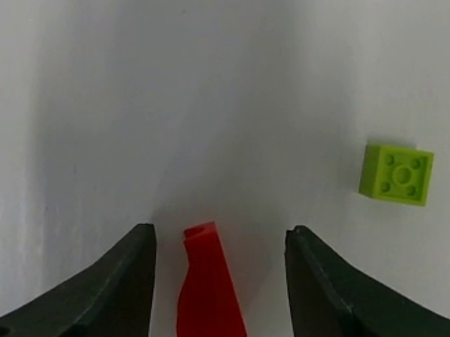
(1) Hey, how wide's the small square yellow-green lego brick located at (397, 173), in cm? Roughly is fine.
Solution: 2 centimeters
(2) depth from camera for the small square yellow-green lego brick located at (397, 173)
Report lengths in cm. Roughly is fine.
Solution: 15 centimeters
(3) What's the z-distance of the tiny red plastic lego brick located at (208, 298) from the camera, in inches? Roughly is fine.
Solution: 6 inches
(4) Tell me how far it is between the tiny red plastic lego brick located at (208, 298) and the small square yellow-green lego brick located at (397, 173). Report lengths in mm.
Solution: 65 millimeters
